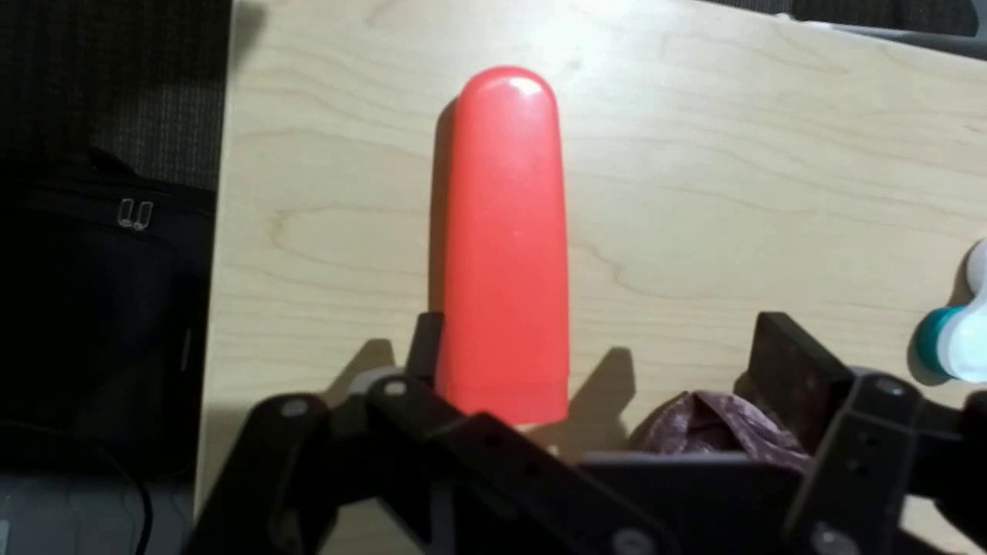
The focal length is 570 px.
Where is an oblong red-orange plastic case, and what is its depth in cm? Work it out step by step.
Position in the image: (502, 376)
Endpoints: (446, 243), (565, 247)
Size in pixels = sqrt((565 - 446)^2 + (247 - 243)^2) = 119 px
Real size: about 3.8 cm
Depth = focal length * real size / size in pixels = 570 * 3.8 / 119 = 18.2 cm
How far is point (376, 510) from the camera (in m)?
0.20
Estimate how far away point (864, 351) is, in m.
0.23
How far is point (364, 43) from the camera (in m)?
0.19
